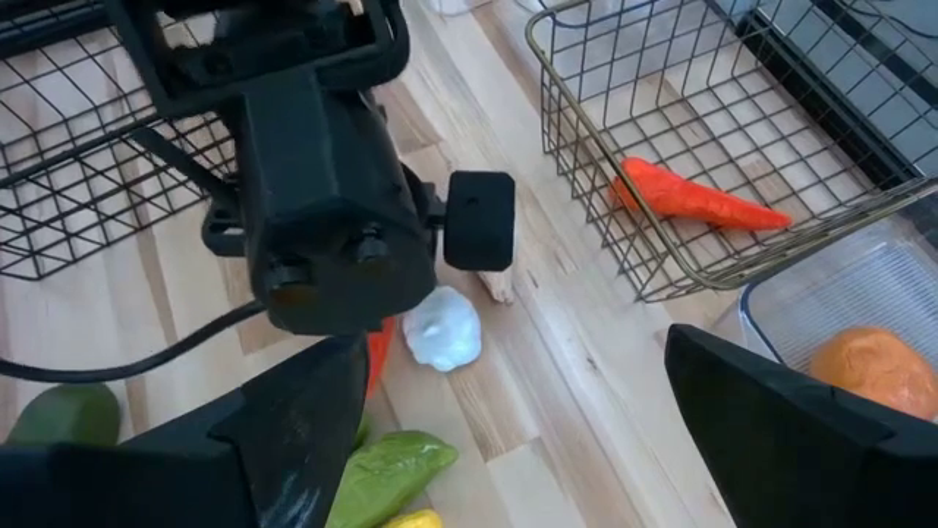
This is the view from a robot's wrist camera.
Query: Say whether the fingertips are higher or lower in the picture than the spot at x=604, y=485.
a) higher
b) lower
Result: a
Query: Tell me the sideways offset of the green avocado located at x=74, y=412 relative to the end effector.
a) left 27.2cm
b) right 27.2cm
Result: a
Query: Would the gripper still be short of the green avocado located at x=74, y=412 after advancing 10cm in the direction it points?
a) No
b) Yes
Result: b
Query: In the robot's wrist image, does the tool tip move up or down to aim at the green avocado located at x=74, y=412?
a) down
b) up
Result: a
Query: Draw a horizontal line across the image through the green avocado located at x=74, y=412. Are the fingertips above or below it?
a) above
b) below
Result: a
